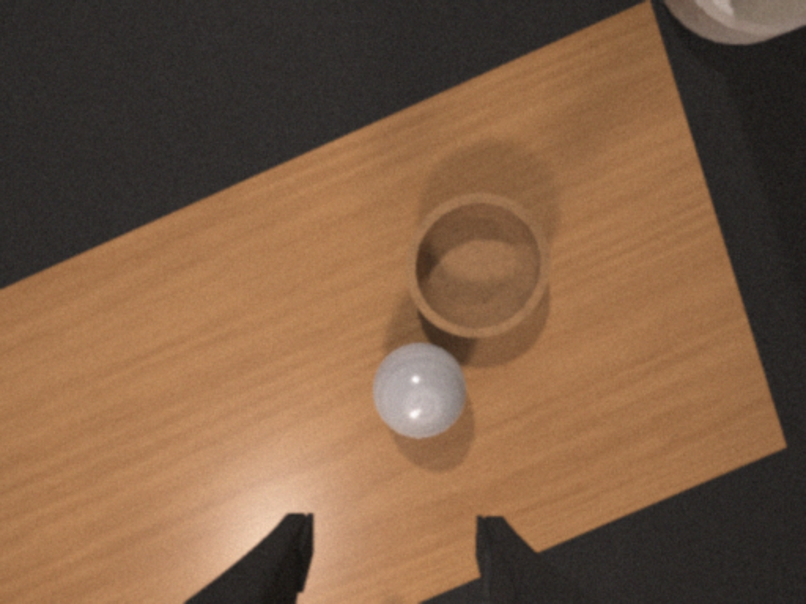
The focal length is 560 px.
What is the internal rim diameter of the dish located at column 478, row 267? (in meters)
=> 0.055 m.
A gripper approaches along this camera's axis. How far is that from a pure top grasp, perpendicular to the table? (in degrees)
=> 12 deg.
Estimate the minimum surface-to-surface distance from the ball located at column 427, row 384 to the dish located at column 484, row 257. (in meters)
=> 0.009 m.
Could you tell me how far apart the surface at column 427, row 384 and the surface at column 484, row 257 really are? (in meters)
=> 0.069 m.
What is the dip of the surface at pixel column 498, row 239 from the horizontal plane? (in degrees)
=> 1 deg.
